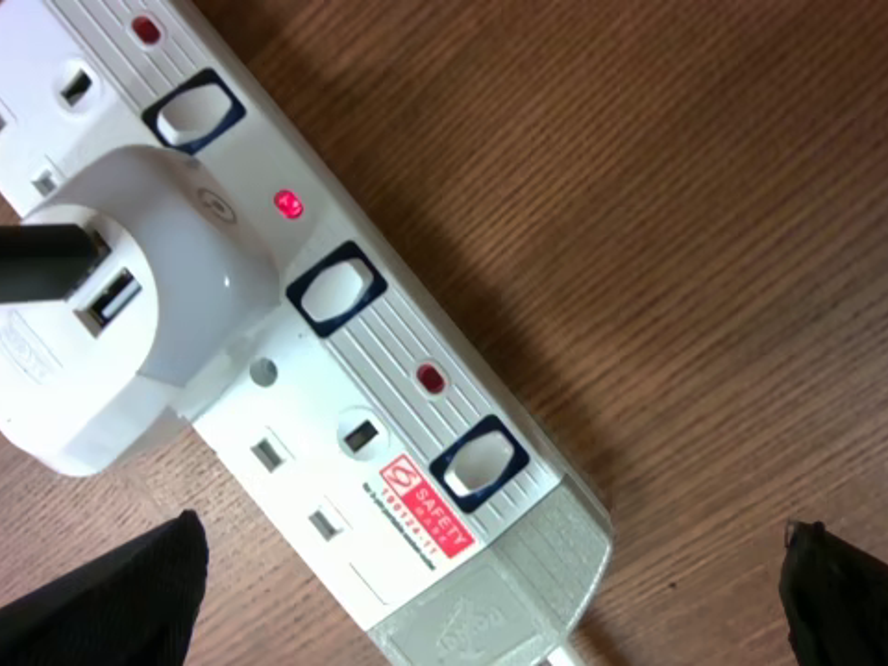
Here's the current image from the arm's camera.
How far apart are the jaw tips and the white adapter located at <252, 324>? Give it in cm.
7.3

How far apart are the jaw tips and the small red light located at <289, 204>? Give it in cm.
9.5

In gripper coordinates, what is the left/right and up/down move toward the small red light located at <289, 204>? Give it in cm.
left 5.0, then up 3.9

